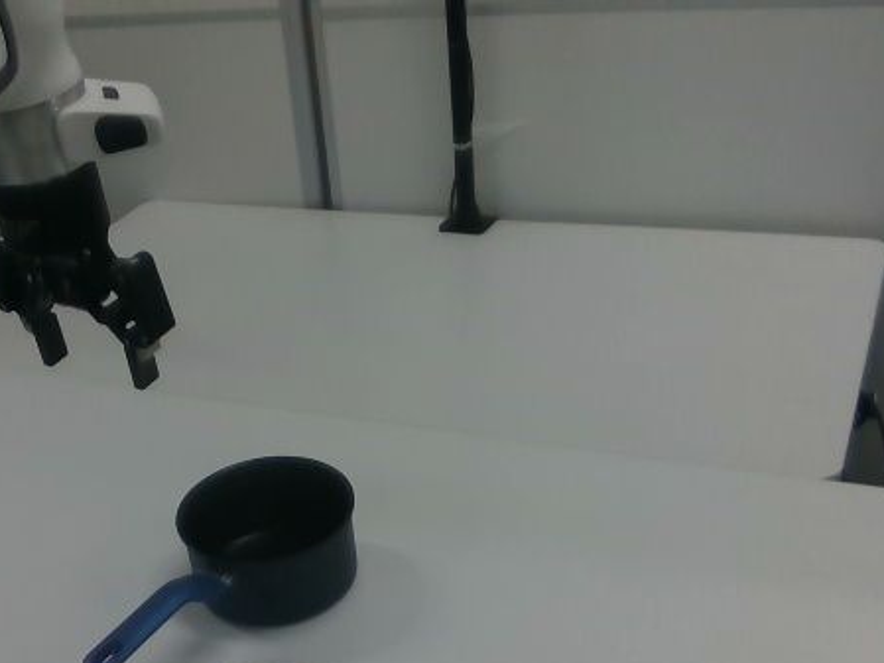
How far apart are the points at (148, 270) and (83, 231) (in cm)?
5.0
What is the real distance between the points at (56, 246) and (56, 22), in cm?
14.1
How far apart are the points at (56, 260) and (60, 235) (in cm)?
4.2
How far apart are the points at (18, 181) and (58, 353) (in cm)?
17.2
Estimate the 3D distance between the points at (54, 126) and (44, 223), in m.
0.066
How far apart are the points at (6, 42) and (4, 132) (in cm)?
6.7
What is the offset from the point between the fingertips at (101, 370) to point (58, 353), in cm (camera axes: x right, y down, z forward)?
-3.6, -1.5, 2.0
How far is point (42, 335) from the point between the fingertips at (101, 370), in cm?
5.2
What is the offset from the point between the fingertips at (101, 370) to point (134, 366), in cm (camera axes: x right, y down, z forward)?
3.1, 0.1, -4.4
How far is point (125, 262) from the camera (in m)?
0.807
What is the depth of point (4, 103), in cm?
73.0
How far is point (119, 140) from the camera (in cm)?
76.9
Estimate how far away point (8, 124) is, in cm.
73.8
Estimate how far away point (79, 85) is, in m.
0.761
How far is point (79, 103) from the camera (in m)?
0.755
